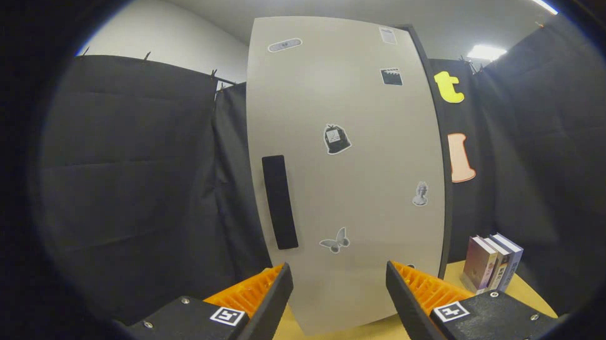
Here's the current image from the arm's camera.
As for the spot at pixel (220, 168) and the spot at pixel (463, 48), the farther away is the spot at pixel (463, 48).
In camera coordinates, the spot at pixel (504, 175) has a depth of sixty-eight centimetres.
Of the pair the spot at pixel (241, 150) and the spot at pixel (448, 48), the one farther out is the spot at pixel (448, 48).
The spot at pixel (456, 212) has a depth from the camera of eighty-two centimetres.
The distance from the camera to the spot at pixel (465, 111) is eighty-five centimetres.
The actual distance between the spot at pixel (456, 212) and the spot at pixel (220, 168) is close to one hundred thirty-six centimetres.
